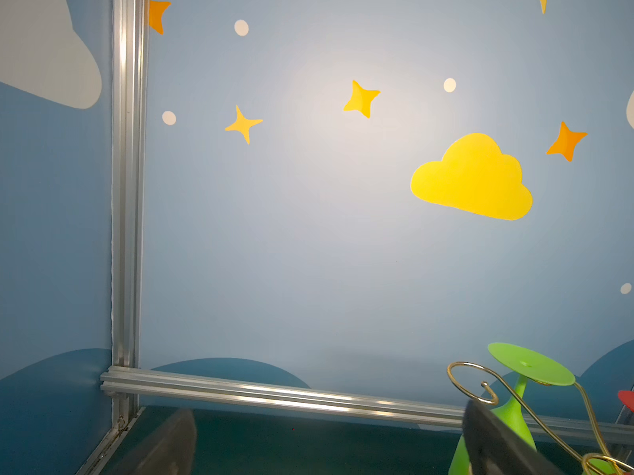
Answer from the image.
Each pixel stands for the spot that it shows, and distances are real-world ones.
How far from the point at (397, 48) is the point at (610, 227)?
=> 54.5 cm
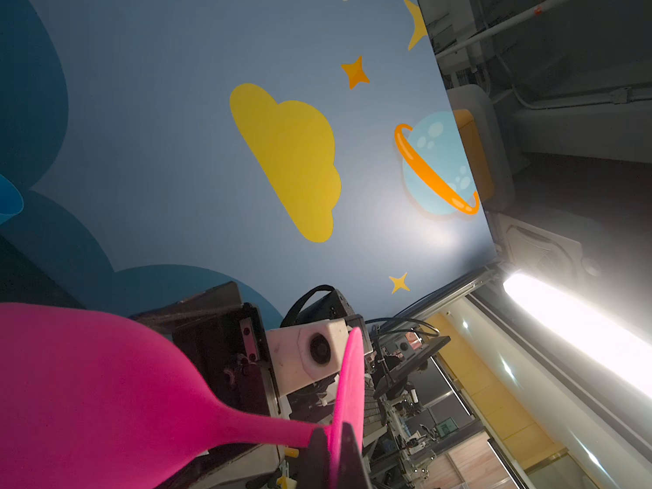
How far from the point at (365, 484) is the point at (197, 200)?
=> 69.3 cm
